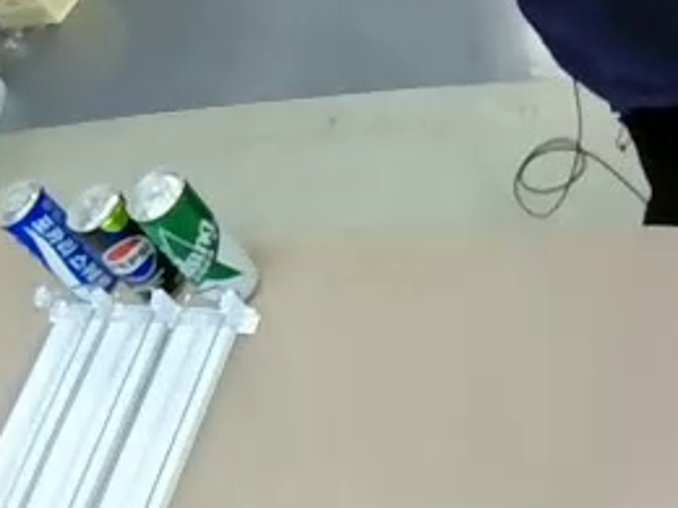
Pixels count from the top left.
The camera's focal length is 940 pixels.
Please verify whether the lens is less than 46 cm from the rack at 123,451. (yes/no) No.
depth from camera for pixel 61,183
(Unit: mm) Approximately 2686 mm.
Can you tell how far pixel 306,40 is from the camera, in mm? Approximately 2583 mm.
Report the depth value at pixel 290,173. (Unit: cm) Approximately 228.1 cm.
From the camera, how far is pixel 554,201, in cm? Approximately 189.7 cm.
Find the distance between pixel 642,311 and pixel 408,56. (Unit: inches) Approximately 71.0 in.
